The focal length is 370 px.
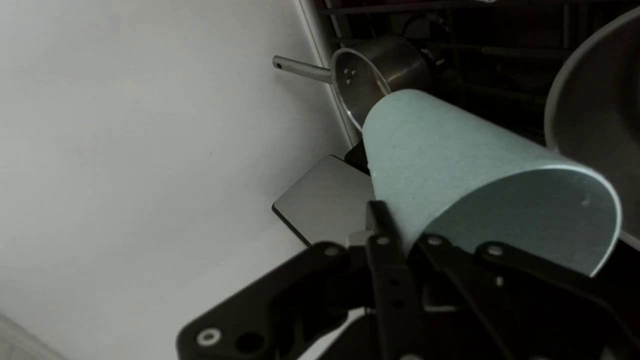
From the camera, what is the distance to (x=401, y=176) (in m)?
0.155

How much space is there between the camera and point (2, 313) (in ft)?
1.912

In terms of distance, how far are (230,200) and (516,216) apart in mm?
604

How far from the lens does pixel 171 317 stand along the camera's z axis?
2.417ft

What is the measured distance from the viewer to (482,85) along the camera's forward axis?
0.453 m

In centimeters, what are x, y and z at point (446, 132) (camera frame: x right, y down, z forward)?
(5.3, -2.2, 15.7)

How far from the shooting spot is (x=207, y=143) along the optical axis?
66.0cm

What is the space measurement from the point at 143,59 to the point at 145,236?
305 mm

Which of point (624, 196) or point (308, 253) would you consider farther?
point (624, 196)

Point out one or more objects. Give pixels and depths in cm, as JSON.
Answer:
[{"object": "plain pale blue tapered cup", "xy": [445, 145], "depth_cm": 14.9}]

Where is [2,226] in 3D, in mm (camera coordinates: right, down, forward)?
(-478, 66, 548)

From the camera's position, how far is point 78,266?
2.031ft

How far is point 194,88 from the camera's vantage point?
617 mm

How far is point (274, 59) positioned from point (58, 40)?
31.4 centimetres

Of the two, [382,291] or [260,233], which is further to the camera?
[260,233]

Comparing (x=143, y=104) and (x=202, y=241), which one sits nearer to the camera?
(x=143, y=104)

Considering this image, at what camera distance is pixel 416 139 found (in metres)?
0.164
